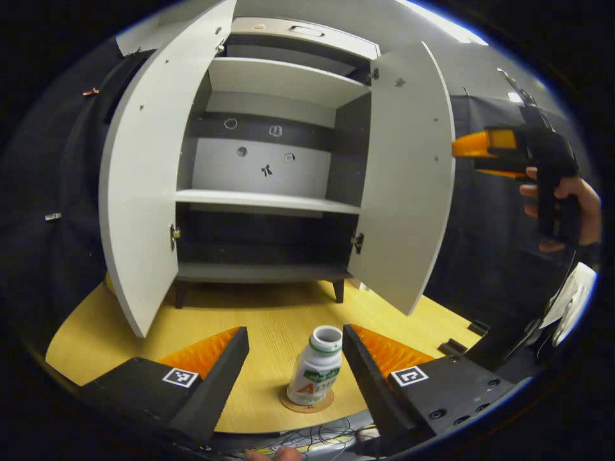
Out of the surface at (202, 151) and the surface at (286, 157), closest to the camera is the surface at (202, 151).
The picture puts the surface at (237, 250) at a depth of 0.595 m.
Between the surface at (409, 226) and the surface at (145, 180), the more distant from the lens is the surface at (409, 226).
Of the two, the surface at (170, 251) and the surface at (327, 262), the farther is the surface at (327, 262).
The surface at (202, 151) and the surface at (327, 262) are 0.567 m apart.
